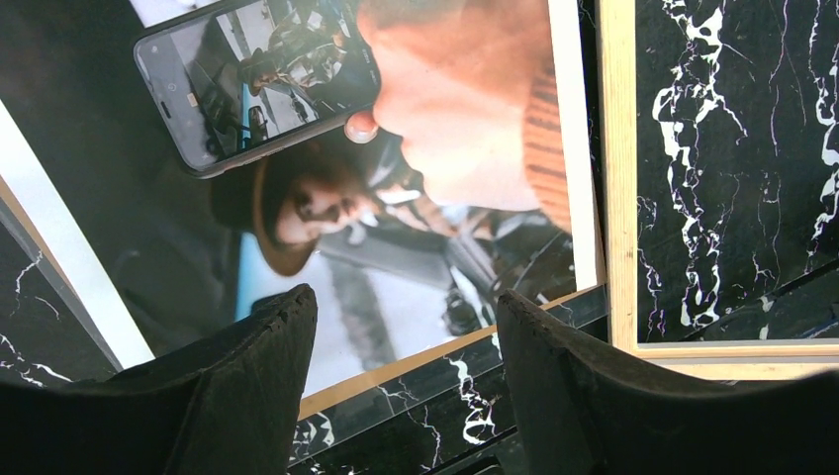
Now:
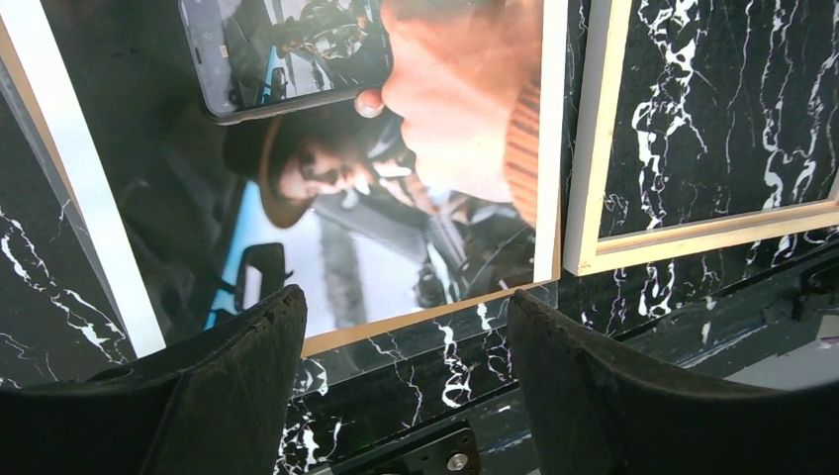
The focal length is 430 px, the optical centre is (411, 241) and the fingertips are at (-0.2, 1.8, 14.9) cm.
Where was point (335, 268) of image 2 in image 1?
[353, 308]
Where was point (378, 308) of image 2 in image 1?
[406, 343]
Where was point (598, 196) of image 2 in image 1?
[621, 201]
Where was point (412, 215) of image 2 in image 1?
[428, 240]
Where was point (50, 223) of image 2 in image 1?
[7, 296]
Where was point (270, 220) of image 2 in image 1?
[274, 269]
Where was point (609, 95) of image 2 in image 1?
[624, 85]
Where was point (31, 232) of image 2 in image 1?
out of view
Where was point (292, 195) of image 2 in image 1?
[293, 240]
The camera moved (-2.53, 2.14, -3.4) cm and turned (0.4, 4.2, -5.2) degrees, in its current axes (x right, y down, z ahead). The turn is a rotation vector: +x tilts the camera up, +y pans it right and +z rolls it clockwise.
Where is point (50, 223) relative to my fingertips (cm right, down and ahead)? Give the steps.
Match in image 1: (7, 296)
Lens distortion: small
Without the rotation = (7, 296) rotated by (-0.4, -4.2, 5.2) degrees = (-61, 262)
Shift in x = -61 - 50 = -111 px
Pixels from centre = -61 - 411 = -472 px
Depth = (focal length * move right - pixels from centre * move ahead) / shift = (430 * (-2.53) - (-472) * (-3.4)) / (-111) = (-1087.9 - 1604.8) / (-111) = -2692.7 / (-111) = 24.3 cm
Right of the camera ≈ -20.8 cm
Down from the camera ≈ -1.0 cm
From the fingertips = (right, down, depth) - fingertips = (-20.8, -1.0, 24.3) - (-0.2, 1.8, 14.9) = (-20.6, -2.8, 9.4) cm
Between the fingers? no
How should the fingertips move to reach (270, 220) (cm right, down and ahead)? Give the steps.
Match in image 1: (274, 269)
Lens distortion: small
Without the rotation = (274, 269) rotated by (-0.4, -4.2, 5.2) degrees = (236, 258)
Shift in y = 258 - 220 = 38 px
Pixels from centre = 258 - 241 = 17 px
Depth = (focal length * move down - pixels from centre * move ahead) / shift = (430 * 2.14 - 17 * (-3.4)) / 38 = (920.2 - (-57.8)) / 38 = 978 / 38 = 25.7 cm
Right of the camera = (x - centre x) * depth / focal length = (270 - 411) * 25.7 / 430 = -8.4 cm
Down from the camera = (y - centre y) * depth / focal length = (220 - 241) * 25.7 / 430 = -1.3 cm
From the fingertips = (right, down, depth) - fingertips = (-8.4, -1.3, 25.7) - (-0.2, 1.8, 14.9) = (-8.2, -3.1, 10.8) cm
Between the fingers? no
